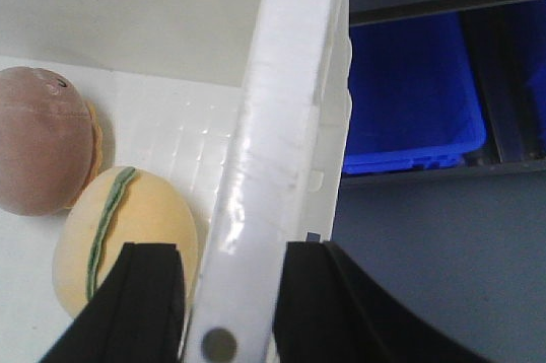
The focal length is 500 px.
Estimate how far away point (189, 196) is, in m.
0.330
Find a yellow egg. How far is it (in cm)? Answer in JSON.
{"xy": [152, 213], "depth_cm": 26.9}
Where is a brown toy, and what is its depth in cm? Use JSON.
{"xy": [30, 130], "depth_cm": 29.1}
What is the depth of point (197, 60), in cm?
31.6
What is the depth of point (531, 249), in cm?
102.6
